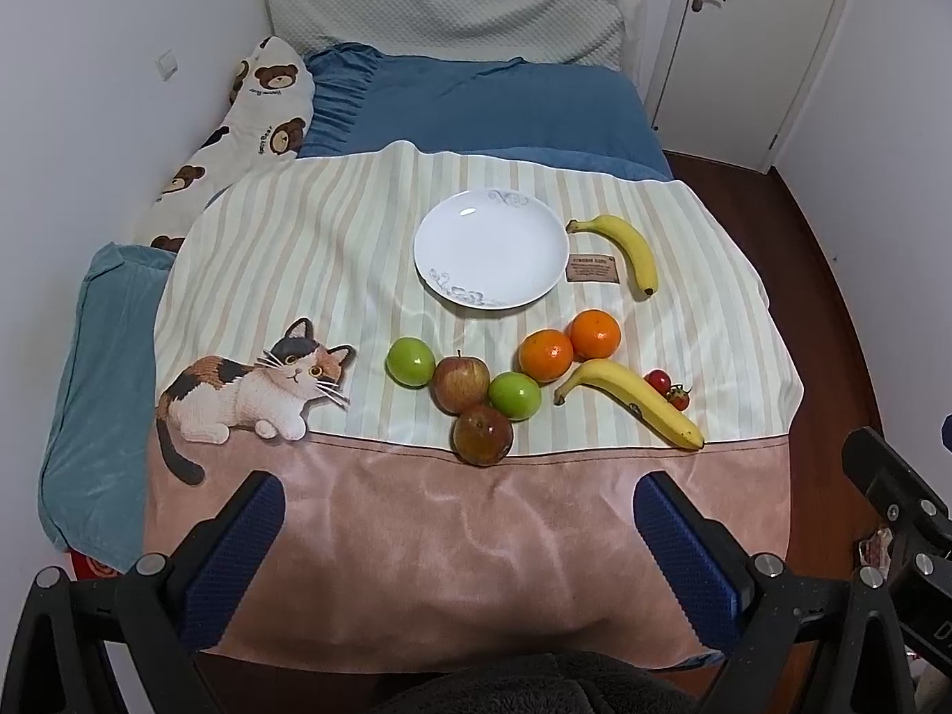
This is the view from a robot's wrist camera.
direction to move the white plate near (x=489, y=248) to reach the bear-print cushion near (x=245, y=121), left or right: left
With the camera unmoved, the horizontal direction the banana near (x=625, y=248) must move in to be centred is left.
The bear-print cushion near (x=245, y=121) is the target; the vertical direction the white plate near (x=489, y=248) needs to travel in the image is up.
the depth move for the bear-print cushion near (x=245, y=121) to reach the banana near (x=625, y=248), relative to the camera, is closer
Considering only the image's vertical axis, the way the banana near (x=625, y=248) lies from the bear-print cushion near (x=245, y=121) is down.
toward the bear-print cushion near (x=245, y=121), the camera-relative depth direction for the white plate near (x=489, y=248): farther
